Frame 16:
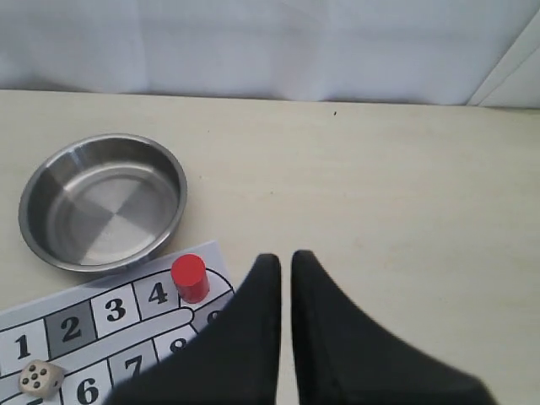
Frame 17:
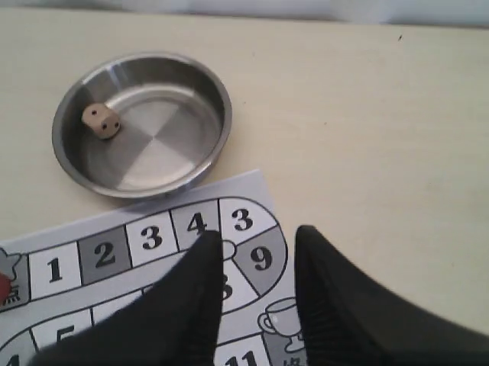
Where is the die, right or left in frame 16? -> left
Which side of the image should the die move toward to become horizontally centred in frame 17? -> right
